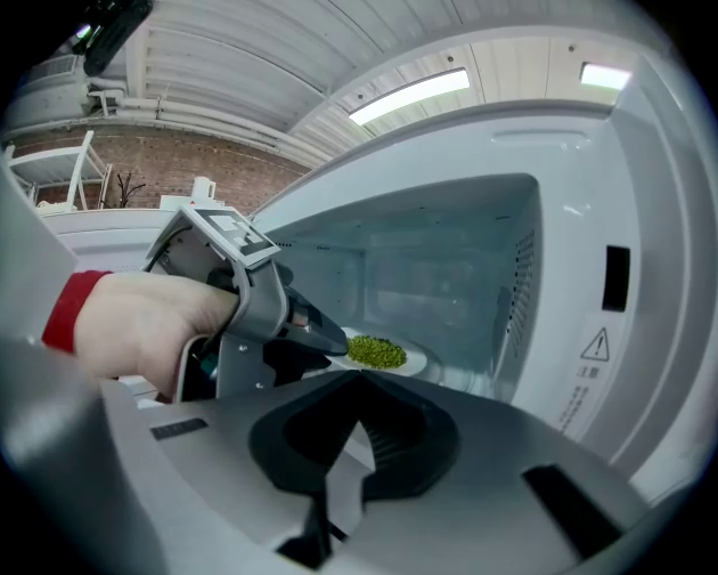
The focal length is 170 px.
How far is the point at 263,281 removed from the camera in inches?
4.14

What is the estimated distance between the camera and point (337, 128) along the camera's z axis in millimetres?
1636

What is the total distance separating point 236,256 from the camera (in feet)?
0.293

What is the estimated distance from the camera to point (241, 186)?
5.035 feet

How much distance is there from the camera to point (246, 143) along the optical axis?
1386 millimetres

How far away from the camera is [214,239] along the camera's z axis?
83 millimetres

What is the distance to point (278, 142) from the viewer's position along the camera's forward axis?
150.7 cm

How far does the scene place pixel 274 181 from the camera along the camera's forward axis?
5.925ft
